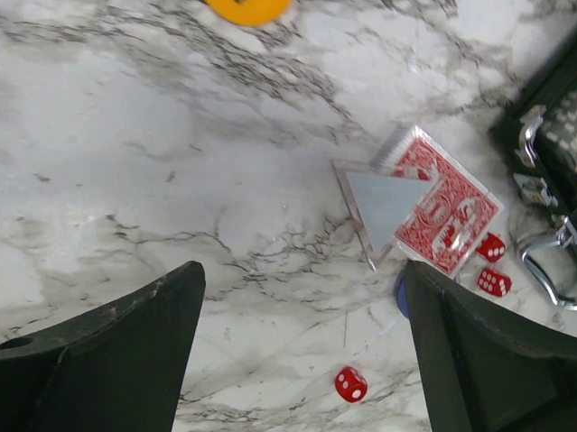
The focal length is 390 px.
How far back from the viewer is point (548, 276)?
0.324 meters

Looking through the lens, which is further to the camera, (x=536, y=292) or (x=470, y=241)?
(x=536, y=292)

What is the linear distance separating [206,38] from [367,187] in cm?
11.0

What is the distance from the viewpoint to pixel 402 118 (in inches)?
9.20

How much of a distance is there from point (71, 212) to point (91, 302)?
0.051 metres

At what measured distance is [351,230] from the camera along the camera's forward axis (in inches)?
9.78

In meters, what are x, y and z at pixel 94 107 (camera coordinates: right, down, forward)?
(-0.088, -0.050, 0.187)

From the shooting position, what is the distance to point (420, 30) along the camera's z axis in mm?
219

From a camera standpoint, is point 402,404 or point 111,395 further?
point 402,404

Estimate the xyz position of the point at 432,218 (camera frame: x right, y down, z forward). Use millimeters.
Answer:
(90, 2, 235)

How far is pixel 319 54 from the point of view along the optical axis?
208 mm

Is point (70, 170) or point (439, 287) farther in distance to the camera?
point (70, 170)

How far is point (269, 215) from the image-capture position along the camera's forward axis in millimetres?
229

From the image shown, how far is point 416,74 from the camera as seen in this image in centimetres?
22.7

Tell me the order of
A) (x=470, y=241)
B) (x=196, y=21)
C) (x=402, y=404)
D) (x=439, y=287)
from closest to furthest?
1. (x=439, y=287)
2. (x=196, y=21)
3. (x=470, y=241)
4. (x=402, y=404)

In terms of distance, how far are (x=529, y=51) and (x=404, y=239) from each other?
15.2 cm

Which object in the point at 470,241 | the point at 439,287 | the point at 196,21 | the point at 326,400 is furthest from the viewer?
the point at 326,400

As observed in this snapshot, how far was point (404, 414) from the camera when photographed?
1.067 ft

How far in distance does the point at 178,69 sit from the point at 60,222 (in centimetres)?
9.3

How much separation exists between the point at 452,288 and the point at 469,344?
0.027m

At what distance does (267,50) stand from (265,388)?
0.702ft

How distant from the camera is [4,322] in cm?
20.7

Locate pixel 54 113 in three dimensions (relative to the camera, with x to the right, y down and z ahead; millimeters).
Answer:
(-104, -46, 184)
